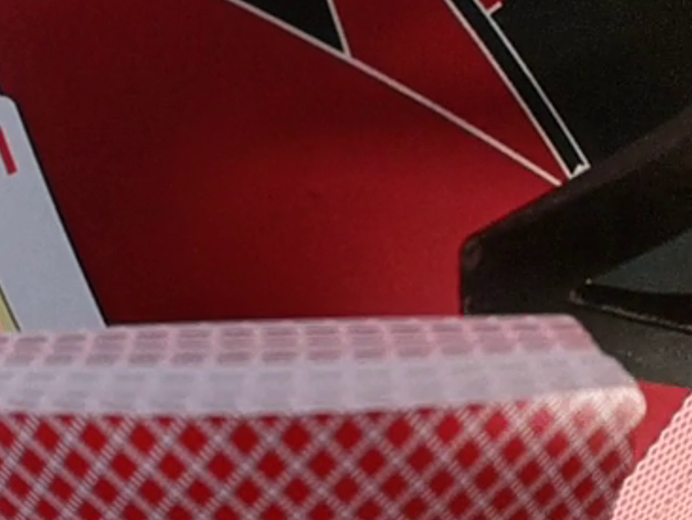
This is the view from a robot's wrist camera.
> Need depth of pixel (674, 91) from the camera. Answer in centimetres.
Roughly 13.5cm.
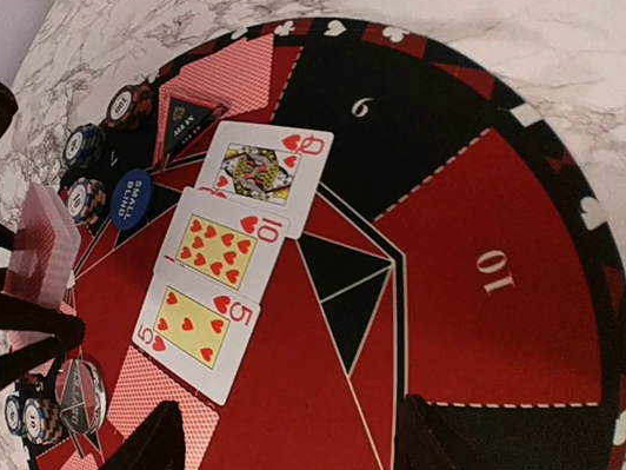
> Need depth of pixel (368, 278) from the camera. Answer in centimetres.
Roughly 19.5cm.
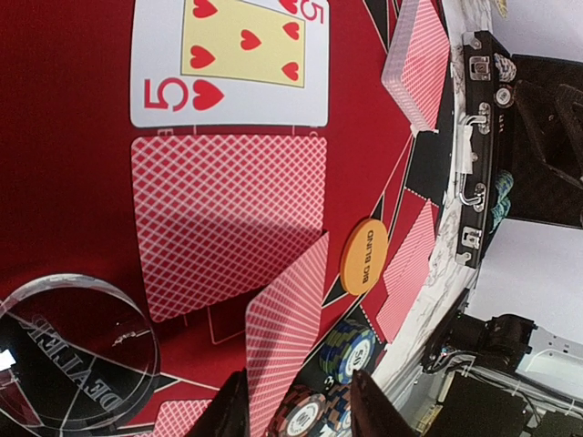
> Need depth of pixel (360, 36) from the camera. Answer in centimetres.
Roughly 14.1cm.
